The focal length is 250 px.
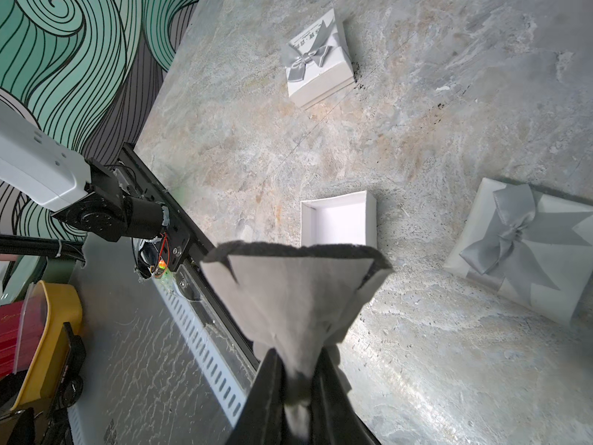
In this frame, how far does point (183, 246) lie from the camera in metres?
0.40

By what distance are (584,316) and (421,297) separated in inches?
3.85

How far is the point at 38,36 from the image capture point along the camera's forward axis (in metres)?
0.46

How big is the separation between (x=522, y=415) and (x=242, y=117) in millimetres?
433

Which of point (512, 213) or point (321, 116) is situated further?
point (321, 116)

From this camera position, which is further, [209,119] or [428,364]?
[209,119]

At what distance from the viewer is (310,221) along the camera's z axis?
0.949 feet

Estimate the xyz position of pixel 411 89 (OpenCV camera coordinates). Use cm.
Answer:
(12.0, -13.0, 26.2)

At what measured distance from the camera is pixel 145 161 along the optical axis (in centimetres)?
54.6

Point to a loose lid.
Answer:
(531,254)

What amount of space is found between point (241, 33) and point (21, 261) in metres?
0.83

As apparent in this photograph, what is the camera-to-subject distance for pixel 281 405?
0.07 metres

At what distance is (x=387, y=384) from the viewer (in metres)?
0.22

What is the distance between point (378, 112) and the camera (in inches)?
10.85

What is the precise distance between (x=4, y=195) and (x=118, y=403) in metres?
0.46

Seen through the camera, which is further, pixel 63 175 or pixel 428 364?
pixel 63 175

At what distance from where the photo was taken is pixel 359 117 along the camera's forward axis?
0.29m

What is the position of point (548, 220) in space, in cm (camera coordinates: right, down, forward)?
(18.6, -0.2, 18.8)
